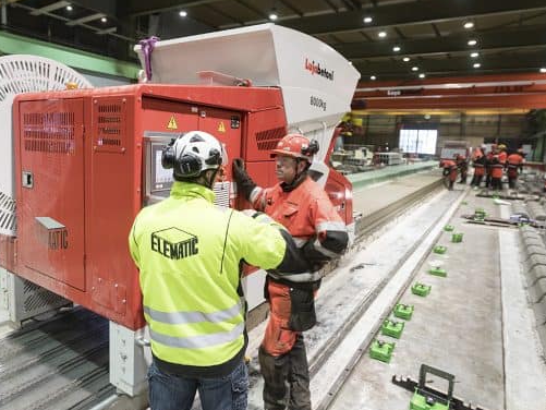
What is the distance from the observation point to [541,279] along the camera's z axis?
176 inches

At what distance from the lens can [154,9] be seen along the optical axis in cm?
1166

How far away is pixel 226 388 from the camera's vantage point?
1393mm

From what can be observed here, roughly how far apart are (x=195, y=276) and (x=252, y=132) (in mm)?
1490

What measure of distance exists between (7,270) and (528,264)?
5.92 metres

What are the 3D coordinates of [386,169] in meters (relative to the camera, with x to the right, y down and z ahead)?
(3.92, -1.23, 14.36)

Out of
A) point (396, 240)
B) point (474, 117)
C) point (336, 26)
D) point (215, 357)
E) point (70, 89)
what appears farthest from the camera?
point (474, 117)

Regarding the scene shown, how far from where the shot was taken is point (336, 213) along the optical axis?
2024 millimetres

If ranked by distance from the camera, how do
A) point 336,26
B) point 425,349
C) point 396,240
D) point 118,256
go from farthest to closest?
1. point 336,26
2. point 396,240
3. point 425,349
4. point 118,256

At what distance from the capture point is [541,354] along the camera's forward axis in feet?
10.5

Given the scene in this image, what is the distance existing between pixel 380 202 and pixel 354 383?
5.68 m

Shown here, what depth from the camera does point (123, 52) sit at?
13752 millimetres

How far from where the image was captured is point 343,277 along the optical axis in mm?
4704

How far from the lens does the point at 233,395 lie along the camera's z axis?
1436mm

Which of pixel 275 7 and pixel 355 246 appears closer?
pixel 355 246

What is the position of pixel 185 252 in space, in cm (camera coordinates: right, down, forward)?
(-29, 16, 128)

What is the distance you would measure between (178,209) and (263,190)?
1202mm

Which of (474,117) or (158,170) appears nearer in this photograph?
(158,170)

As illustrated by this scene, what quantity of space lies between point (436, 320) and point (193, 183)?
10.3ft

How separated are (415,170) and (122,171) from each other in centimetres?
1718

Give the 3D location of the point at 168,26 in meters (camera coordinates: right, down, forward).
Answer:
(-3.48, -5.88, 13.04)

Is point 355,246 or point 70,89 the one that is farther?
point 355,246

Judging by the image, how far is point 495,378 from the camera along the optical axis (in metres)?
2.84
